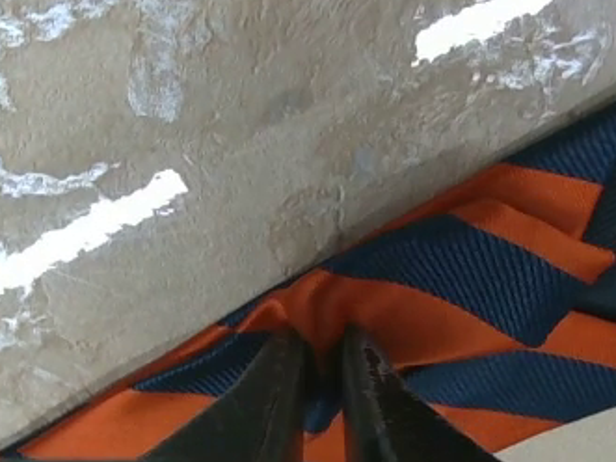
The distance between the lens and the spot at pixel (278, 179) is 13.5 centimeters.
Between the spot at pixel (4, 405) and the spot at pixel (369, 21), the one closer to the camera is the spot at pixel (369, 21).
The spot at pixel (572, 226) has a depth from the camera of 13.4 centimeters.
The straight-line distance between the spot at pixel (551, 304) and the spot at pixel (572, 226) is 1.6 centimeters.
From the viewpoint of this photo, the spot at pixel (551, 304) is 13.9 centimeters away.
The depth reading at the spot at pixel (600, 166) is 12.9 centimeters.
